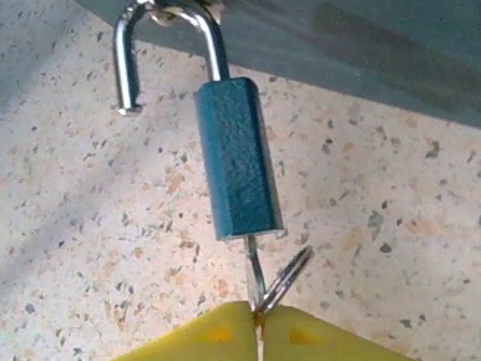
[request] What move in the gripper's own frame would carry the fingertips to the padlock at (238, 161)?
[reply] 0.004 meters to the left, then 0.027 meters up, then 0.010 meters forward.
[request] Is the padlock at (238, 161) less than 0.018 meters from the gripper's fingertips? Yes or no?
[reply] No.
